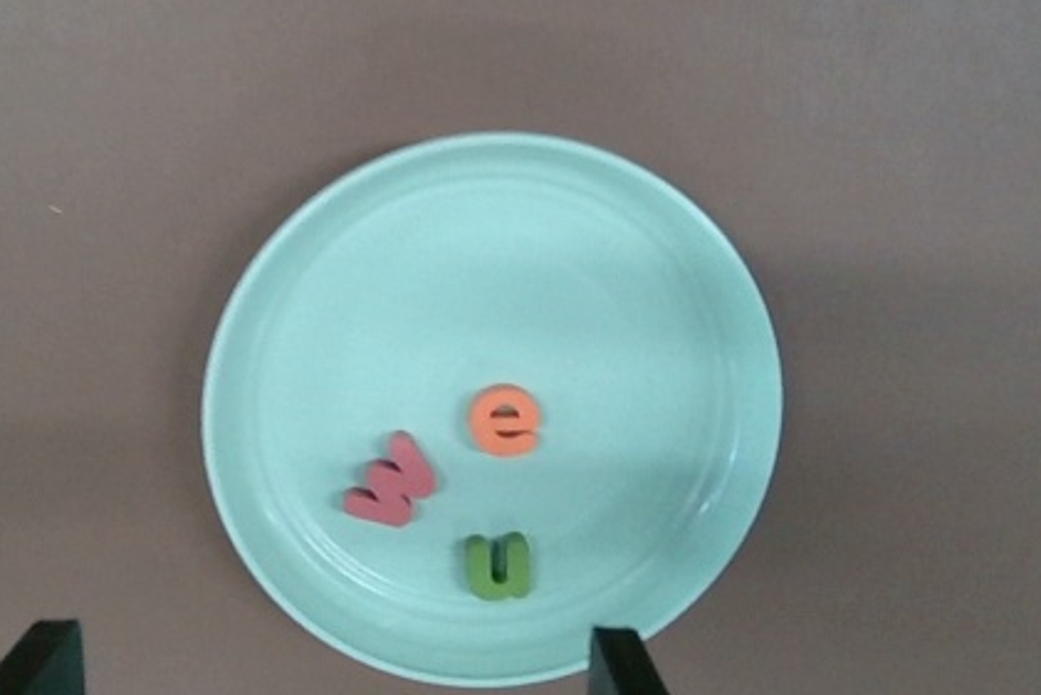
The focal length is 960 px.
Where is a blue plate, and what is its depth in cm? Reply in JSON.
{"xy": [468, 265], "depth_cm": 33.6}
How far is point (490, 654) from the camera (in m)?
0.354
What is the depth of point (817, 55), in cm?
33.0
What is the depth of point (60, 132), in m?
0.325
